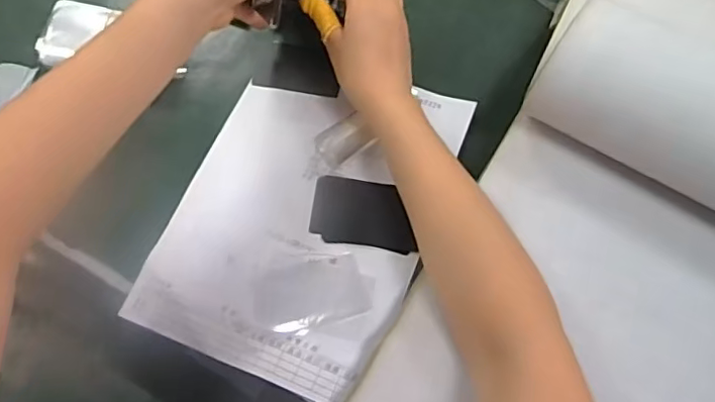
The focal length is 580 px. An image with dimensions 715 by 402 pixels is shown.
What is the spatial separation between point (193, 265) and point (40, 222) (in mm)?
146

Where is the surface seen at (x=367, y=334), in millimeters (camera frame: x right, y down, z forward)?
(8, 107, 464)

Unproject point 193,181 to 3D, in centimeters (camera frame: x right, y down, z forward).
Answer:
(-14.5, -1.7, 51.0)

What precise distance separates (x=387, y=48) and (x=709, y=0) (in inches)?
12.96

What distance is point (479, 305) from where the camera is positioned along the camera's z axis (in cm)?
37.3

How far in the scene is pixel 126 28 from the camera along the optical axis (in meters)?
0.374

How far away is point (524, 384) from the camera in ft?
1.094

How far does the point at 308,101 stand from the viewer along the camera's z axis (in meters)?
0.551

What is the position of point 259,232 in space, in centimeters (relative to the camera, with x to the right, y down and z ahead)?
(-8.4, 2.7, 49.6)

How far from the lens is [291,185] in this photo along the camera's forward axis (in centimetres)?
51.2

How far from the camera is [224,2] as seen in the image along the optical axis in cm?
41.3

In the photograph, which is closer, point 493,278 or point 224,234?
point 493,278

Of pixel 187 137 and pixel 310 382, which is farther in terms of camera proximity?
pixel 187 137

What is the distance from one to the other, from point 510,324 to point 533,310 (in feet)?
0.056

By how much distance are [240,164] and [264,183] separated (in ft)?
0.091

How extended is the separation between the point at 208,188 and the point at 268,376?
16.9 cm

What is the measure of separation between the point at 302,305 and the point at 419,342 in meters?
0.105

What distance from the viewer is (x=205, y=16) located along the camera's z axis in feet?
1.339

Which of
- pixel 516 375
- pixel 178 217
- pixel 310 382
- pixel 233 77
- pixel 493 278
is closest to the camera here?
pixel 516 375

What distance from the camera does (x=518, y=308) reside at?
35.8 cm

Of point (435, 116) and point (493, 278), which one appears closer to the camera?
point (493, 278)

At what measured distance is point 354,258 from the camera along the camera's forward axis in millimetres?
488

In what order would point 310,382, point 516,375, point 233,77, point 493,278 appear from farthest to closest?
point 233,77
point 310,382
point 493,278
point 516,375
